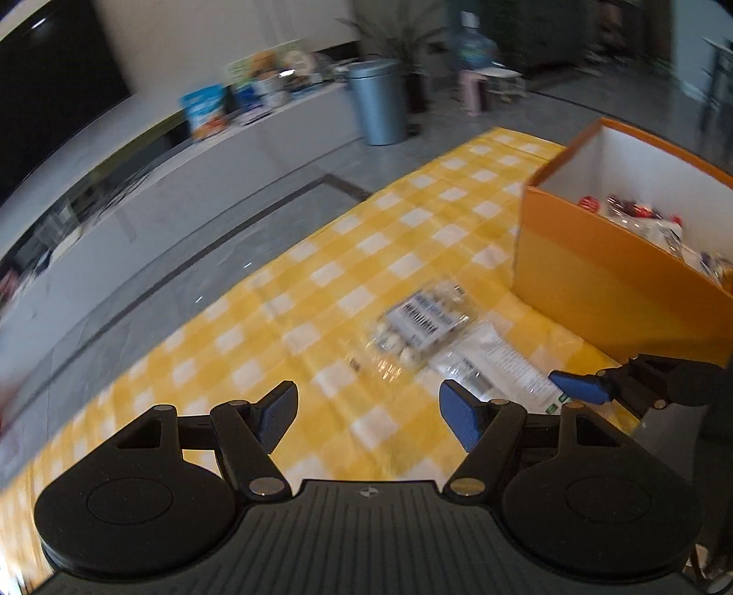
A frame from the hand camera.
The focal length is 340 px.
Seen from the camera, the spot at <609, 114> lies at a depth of 139.0 centimeters.
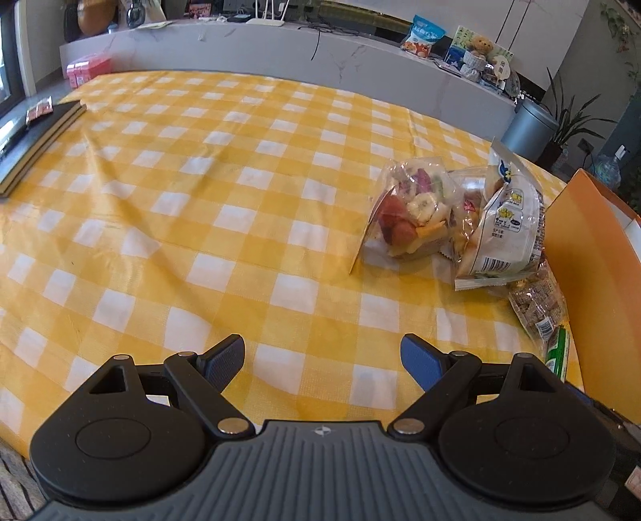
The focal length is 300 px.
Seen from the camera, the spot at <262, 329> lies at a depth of 18.7 centimeters.
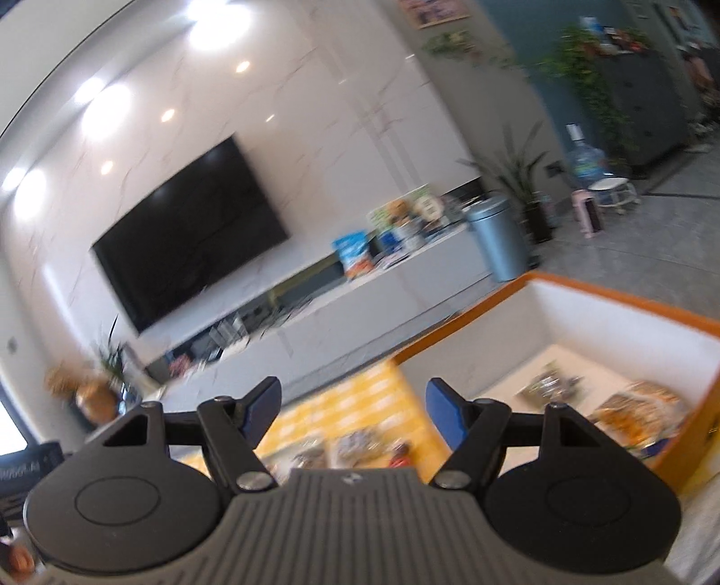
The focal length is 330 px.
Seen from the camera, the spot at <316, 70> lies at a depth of 162.1 centimeters.
